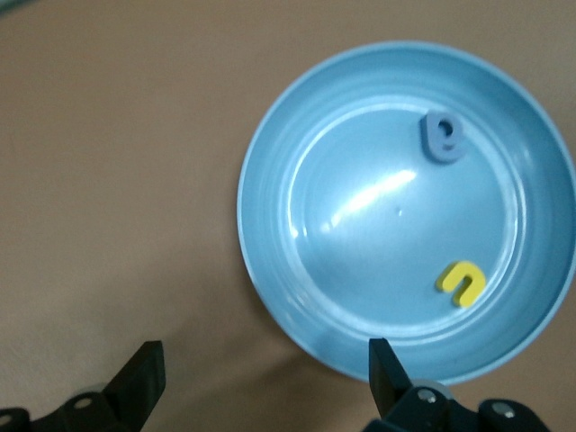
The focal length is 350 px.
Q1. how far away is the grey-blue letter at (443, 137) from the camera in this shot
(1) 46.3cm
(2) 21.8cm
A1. (2)

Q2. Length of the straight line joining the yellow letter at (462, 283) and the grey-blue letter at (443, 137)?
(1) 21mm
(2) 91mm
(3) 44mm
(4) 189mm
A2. (2)

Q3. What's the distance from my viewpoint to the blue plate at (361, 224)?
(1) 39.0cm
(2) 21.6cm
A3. (2)

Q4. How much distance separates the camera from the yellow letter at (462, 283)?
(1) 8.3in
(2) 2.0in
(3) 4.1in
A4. (1)

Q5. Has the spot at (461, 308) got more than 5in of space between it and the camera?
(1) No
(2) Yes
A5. (2)

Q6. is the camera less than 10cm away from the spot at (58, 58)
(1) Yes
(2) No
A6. (2)

